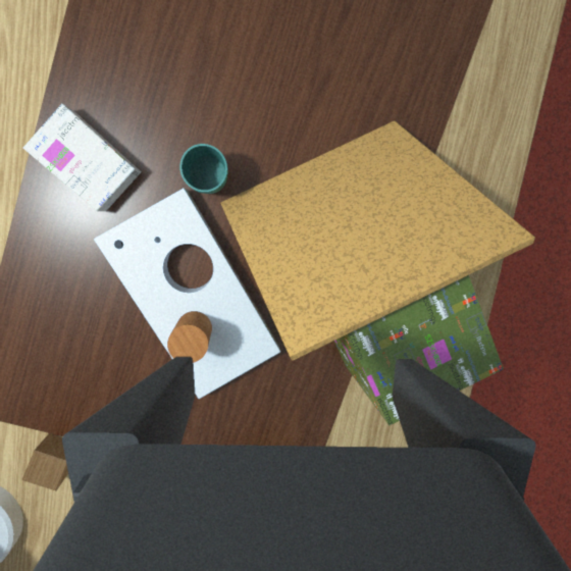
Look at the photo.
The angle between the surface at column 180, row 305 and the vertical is 90°.
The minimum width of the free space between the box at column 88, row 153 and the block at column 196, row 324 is 0.018 m.
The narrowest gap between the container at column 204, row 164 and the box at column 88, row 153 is 0.041 m.
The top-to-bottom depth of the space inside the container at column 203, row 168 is 0.047 m.
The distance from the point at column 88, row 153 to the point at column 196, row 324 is 0.167 m.
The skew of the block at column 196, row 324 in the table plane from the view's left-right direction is 61°.
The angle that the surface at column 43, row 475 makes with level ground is 0°.
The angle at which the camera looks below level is 79°.
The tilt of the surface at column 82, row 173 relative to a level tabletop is 0°.
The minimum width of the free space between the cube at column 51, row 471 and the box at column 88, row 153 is 0.219 m.
